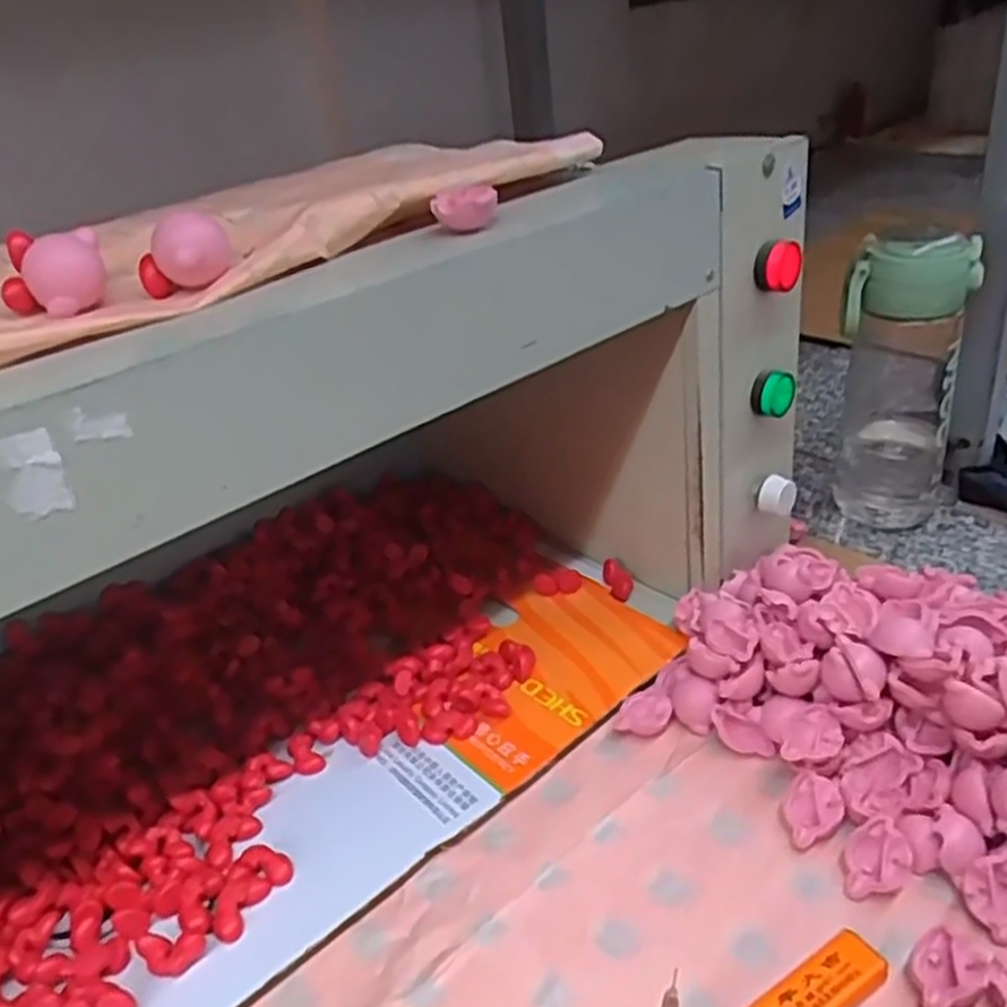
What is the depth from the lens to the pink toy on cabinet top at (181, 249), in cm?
33.1
